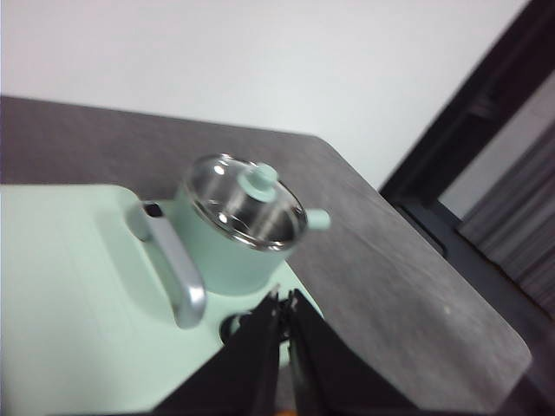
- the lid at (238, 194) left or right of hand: left
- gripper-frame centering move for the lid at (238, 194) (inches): 2.2 to the left; 3.0 down
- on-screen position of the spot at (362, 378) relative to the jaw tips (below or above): below
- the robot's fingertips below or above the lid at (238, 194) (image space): below
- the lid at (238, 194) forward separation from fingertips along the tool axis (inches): 13.3
